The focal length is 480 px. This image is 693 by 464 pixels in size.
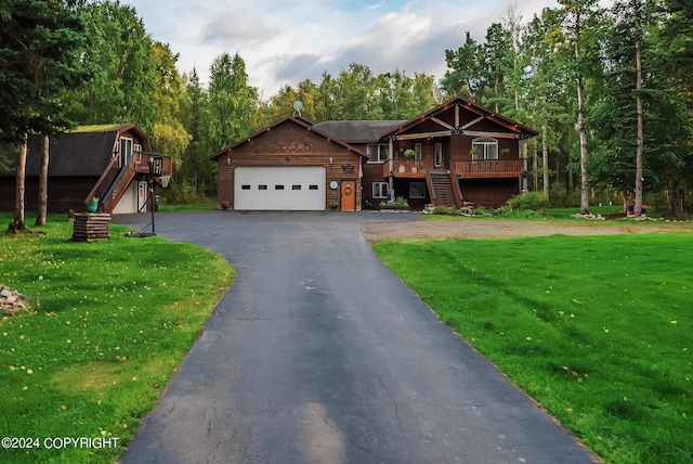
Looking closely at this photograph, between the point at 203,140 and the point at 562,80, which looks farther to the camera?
the point at 203,140

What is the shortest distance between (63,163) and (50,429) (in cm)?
3137

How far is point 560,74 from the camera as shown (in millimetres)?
39000

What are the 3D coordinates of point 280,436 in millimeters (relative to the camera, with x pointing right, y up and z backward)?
(-562, -1752, -4078)

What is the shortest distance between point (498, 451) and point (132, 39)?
143 feet

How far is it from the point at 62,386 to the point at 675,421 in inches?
235

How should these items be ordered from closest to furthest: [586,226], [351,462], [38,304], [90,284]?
[351,462] → [38,304] → [90,284] → [586,226]

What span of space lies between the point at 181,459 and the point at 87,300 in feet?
19.0

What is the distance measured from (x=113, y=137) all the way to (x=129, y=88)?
35.5ft

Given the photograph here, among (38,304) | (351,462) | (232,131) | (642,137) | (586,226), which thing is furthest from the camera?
(232,131)

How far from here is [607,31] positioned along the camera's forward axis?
29094mm

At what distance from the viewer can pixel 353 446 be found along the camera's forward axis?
3.95 m

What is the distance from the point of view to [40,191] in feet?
68.2

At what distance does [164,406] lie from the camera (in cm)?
465

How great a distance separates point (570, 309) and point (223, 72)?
48.2m

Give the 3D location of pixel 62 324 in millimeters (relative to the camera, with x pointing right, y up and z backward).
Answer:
(-4234, -1379, -7078)

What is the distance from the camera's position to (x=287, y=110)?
67250 millimetres

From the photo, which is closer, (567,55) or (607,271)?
(607,271)

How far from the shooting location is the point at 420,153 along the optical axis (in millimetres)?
37219

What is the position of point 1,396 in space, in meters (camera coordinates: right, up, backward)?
(-3.35, -1.59, -4.61)

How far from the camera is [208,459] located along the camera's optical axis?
12.2 feet

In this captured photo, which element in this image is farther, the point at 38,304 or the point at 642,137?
the point at 642,137

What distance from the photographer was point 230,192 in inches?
1314
